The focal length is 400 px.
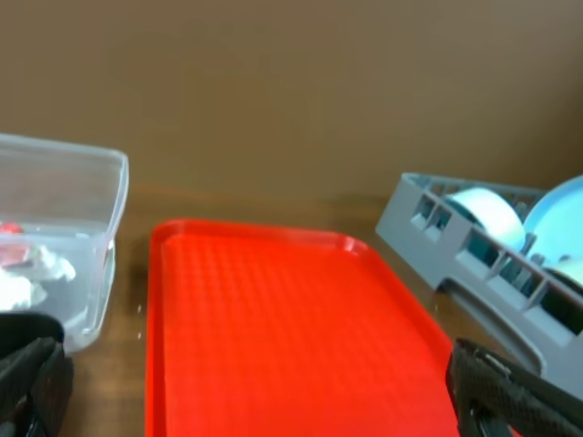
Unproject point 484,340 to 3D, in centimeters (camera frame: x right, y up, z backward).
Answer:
(21.5, -13.7, -45.7)

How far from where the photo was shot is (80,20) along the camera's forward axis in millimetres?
460

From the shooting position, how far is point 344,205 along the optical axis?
709 mm

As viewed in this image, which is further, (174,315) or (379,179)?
(379,179)

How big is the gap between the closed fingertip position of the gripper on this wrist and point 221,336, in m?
0.270

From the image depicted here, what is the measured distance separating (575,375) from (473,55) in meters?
0.487

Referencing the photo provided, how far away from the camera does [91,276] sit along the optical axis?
1.191 feet

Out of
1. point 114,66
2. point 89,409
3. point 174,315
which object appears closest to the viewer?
point 89,409

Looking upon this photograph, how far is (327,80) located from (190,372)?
0.456m

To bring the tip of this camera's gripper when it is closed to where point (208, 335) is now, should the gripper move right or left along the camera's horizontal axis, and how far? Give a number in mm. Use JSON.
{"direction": "left", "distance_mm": 66}

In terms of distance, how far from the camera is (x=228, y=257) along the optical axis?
0.466m

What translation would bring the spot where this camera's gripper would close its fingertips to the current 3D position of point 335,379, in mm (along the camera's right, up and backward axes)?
(47, -106, -250)

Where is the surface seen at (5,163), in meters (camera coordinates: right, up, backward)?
(-0.285, 0.055, -0.369)

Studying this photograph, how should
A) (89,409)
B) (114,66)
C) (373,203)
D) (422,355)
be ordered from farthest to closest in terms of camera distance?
(373,203)
(114,66)
(422,355)
(89,409)

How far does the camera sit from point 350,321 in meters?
0.423

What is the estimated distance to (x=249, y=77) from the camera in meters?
0.557

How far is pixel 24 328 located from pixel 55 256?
0.092 meters

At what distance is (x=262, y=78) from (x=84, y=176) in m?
0.289

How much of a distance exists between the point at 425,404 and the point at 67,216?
15.98 inches

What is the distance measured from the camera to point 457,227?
1.662 ft

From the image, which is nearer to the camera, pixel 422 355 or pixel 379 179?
pixel 422 355

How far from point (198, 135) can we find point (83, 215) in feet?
0.704

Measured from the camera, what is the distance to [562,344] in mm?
395

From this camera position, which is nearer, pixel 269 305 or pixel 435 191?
pixel 269 305

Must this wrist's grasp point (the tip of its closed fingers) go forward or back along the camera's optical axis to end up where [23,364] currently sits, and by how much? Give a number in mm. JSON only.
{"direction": "back", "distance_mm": 21}

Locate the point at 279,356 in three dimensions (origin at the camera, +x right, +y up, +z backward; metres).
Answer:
(-0.011, -0.122, -0.349)

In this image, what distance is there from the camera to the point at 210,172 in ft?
1.996
